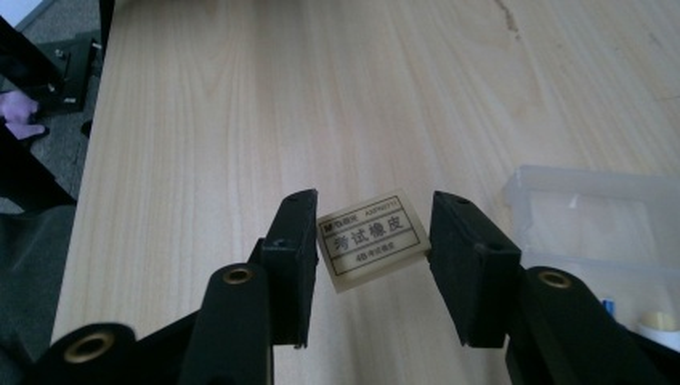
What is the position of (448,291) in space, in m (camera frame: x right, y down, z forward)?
(0.026, 0.024, 0.084)

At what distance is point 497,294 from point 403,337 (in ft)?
0.291

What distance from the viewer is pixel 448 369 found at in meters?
0.142

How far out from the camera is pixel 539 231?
0.543ft

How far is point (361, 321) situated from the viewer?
15.1 centimetres

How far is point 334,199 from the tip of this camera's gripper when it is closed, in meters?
0.065

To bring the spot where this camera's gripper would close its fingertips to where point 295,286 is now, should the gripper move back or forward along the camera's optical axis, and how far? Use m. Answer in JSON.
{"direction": "back", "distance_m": 0.042}

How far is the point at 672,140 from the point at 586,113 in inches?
1.72

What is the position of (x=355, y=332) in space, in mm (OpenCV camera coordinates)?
(7, 60, 149)

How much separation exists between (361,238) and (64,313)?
5.95 inches

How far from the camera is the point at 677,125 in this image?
189mm

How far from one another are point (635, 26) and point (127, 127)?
1.054ft

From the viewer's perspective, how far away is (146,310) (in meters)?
0.155

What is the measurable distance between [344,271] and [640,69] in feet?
0.770

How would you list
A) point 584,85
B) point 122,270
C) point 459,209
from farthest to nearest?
point 584,85 → point 122,270 → point 459,209

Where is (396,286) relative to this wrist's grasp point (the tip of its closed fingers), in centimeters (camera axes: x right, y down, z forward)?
(1.7, 3.6, 4.4)

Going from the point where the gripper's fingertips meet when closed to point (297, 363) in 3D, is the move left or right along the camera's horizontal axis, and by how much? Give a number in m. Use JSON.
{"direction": "left", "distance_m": 0.026}

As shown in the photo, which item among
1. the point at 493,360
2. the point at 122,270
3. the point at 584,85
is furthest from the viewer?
the point at 584,85

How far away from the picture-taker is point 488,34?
22.4 centimetres

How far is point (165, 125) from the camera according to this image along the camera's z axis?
199 mm

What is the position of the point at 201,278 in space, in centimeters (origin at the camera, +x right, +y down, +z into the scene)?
(-6.4, 4.0, 16.1)

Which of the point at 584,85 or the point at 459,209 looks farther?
the point at 584,85

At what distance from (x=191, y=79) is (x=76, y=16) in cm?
141.5

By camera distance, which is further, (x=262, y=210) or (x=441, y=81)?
(x=441, y=81)

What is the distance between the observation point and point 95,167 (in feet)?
0.619

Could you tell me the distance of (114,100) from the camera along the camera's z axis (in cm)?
20.9
